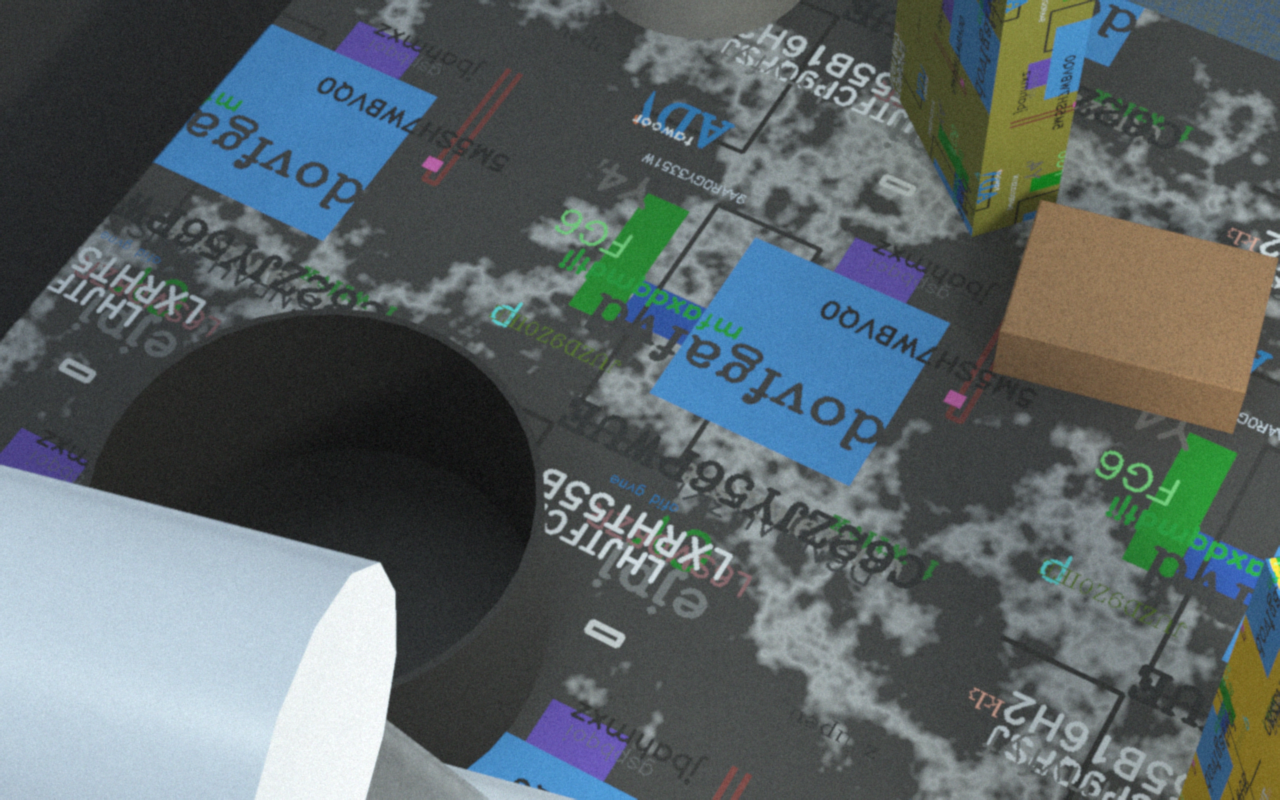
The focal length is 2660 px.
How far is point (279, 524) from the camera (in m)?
1.067
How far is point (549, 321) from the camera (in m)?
1.126
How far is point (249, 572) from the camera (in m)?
0.423
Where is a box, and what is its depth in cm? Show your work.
Location: (1135, 316)
Opposite edges: (1014, 285), (1256, 345)
Apparent size = √((1256 − 1014)² + (345 − 285)²) = 249 px
True size ≈ 10.0 cm
Distance = focal length × true size ÷ apparent size = 2660 × 10.0 ÷ 249 = 106.8 cm
